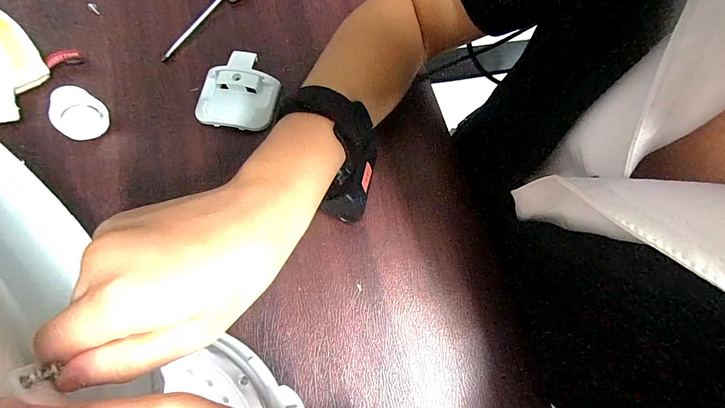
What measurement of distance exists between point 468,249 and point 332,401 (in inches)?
6.53

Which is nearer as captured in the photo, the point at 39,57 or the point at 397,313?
the point at 397,313

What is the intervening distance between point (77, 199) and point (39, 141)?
0.275ft

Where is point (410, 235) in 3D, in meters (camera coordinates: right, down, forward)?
(0.042, 0.028, 0.302)

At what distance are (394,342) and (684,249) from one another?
201 millimetres

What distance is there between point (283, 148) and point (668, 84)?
176 mm

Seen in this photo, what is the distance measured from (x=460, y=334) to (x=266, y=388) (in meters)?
0.156

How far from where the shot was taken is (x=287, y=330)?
0.277 m

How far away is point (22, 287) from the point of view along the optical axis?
19.9 centimetres

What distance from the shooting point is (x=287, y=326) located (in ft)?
0.911

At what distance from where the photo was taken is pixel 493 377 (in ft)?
0.870

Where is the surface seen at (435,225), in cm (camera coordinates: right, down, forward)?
(6.5, 1.9, 30.7)

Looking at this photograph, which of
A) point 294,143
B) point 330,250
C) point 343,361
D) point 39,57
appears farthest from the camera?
point 39,57

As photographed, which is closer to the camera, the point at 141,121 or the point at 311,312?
the point at 311,312

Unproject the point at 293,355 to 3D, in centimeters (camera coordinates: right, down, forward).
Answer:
(-5.4, 12.0, 27.1)

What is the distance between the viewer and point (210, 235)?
0.160 meters

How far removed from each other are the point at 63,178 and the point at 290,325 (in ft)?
0.825

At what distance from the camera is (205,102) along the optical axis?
327 mm

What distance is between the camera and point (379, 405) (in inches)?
10.27

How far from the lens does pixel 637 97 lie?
0.150 meters

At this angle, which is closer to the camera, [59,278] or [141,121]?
[59,278]

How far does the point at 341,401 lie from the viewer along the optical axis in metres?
0.262

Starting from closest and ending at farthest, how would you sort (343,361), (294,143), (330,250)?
(294,143)
(343,361)
(330,250)
